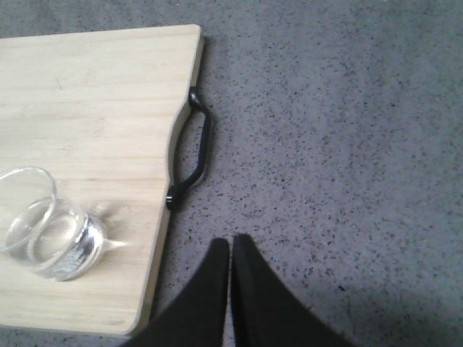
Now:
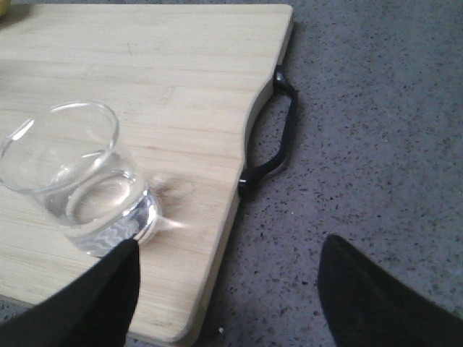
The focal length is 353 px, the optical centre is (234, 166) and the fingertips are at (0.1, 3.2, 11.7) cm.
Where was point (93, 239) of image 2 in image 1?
[53, 270]
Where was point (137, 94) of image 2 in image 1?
[71, 129]
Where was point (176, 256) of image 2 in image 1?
[121, 270]
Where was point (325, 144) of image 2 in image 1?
[235, 153]
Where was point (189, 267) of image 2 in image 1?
[132, 276]
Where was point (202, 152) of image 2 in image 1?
[134, 178]
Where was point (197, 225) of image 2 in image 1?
[135, 241]
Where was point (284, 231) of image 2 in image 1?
[207, 232]
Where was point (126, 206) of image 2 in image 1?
[75, 238]
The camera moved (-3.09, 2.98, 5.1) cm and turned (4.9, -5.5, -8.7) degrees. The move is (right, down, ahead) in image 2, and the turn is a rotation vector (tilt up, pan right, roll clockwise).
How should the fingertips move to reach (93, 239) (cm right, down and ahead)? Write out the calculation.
Same point in image 1: (53, 270)
Lens distortion: small
Corrected for the turn = (53, 270) rotated by (-4.9, 5.5, 8.7) degrees = (75, 272)
Parallax in y = 272 - 239 = 33 px
Pixels from centre = 272 - 166 = 106 px
Depth = (focal length * move down - pixels from centre * move ahead) / parallax = (353 * 2.98 - 106 * 5.1) / 33 = (1051.94 - 540.6) / 33 = 511.34 / 33 = 15.5 cm
Right of the camera = (x - centre x) * depth / focal length = (93 - 234) * 15.5 / 353 = -6.2 cm
Down from the camera = (y - centre y) * depth / focal length = (239 - 166) * 15.5 / 353 = 3.2 cm
From the fingertips = (right, down, depth) - fingertips = (-6.2, 3.2, 15.5) - (0.1, 3.2, 11.7) = (-6.3, 0.0, 3.8) cm
If I closed now, would that point be between the fingertips? no
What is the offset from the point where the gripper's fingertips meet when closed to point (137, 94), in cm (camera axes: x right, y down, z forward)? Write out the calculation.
Same point in image 1: (71, 129)
Lens distortion: small
Corrected for the turn = (71, 129) rotated by (-4.9, 5.5, 8.7) degrees = (116, 139)
Parallax in y = 139 - 94 = 45 px
Pixels from centre = 139 - 166 = -27 px
Depth = (focal length * move down - pixels from centre * move ahead) / parallax = (353 * 2.98 - (-27) * 5.1) / 45 = (1051.94 - (-137.7)) / 45 = 1189.64 / 45 = 26.4 cm
Right of the camera = (x - centre x) * depth / focal length = (137 - 234) * 26.4 / 353 = -7.3 cm
Down from the camera = (y - centre y) * depth / focal length = (94 - 166) * 26.4 / 353 = -5.4 cm
From the fingertips = (right, down, depth) - fingertips = (-7.3, -5.4, 26.4) - (0.1, 3.2, 11.7) = (-7.4, -8.6, 14.7) cm
If I closed now, would that point be between the fingertips? no
